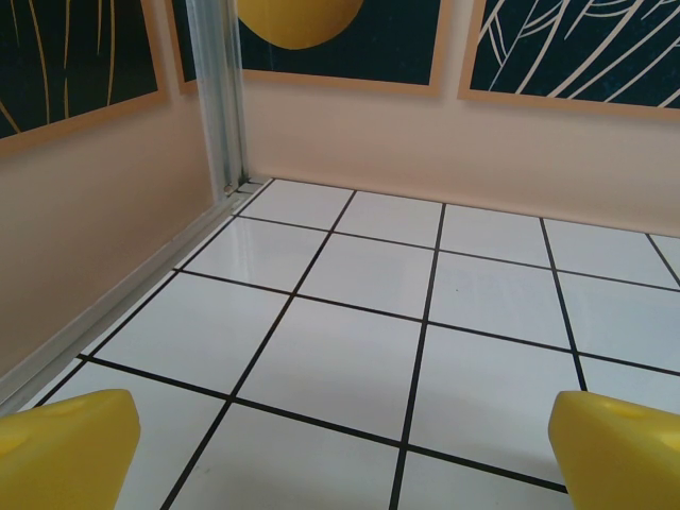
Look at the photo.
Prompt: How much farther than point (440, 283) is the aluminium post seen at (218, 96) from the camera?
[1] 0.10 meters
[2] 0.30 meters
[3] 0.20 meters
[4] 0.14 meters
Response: 4

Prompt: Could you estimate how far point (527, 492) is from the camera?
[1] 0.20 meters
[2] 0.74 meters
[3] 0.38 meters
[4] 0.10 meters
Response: 1

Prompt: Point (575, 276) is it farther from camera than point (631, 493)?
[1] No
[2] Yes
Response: 2

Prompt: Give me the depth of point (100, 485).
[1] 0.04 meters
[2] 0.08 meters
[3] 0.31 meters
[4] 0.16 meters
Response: 2

